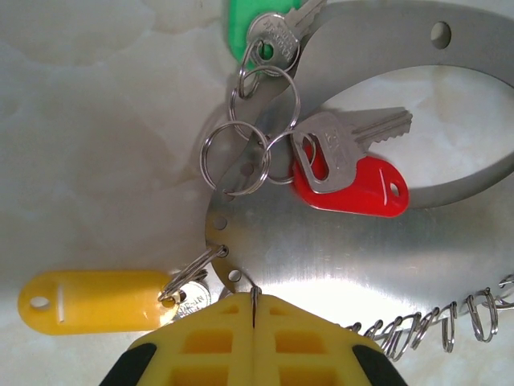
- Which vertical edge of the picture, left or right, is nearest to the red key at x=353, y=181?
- Right
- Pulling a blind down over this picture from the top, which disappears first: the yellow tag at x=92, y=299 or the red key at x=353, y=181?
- The red key
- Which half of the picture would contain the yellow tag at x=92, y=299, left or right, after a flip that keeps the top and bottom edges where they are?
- Right
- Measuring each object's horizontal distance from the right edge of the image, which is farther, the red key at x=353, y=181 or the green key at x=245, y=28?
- The green key
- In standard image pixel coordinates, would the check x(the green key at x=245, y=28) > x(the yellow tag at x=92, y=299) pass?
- Yes
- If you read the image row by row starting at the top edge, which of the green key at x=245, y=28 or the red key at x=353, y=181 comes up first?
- The green key
